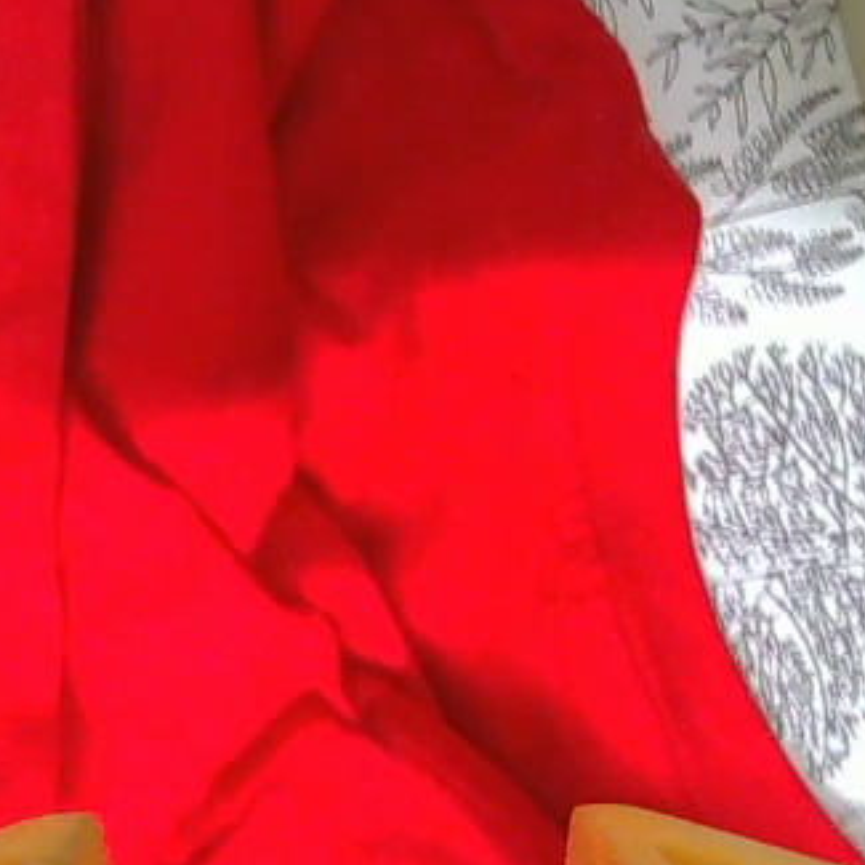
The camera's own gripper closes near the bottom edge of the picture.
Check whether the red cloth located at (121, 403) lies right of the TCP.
No.
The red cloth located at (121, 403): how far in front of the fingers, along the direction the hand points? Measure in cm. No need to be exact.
8 cm.
